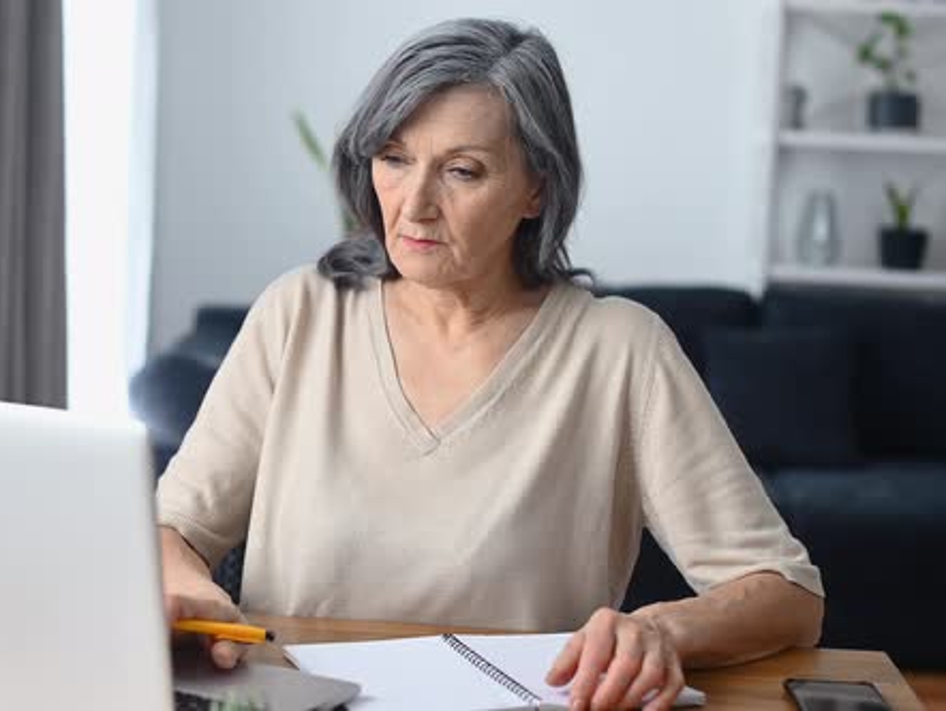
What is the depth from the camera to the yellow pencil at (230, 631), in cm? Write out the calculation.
Edge pixels: (175, 622), (273, 639)
Actual span across the line of sight ≈ 8.1 cm
Span in pixels = √((273 − 175)² + (639 − 622)²) = 99 px
Focal length ≈ 2030 px
Depth = focal length × actual span ÷ span in pixels = 2030 × 8.1 ÷ 99 = 166.1 cm
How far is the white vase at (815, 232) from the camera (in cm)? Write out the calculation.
Edge pixels: (817, 189), (817, 266)
Actual span across the line of sight ≈ 21.4 cm
Span in pixels = 266 − 189 = 77 px
Depth = focal length × actual span ÷ span in pixels = 2030 × 21.4 ÷ 77 = 564.2 cm
